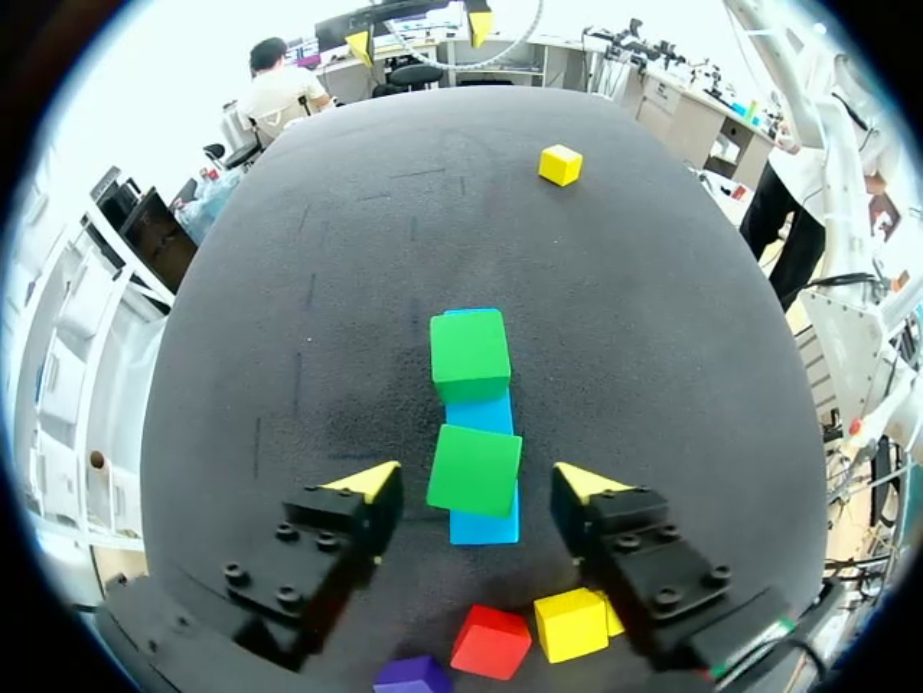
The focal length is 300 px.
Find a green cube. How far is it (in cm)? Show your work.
Location: (476, 465)
Edge pixels: (433, 464), (516, 478)
Span in the image = √((516 - 433)² + (478 - 464)²) = 84 px
Physical span ≈ 2.9 cm
Depth = focal length × physical span / span in the image = 300 × 2.9 / 84 = 10.4 cm
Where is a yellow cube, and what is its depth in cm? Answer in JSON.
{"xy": [558, 165], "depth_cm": 24.3}
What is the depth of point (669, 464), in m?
0.152
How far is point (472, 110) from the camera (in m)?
0.358
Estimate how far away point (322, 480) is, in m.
0.151
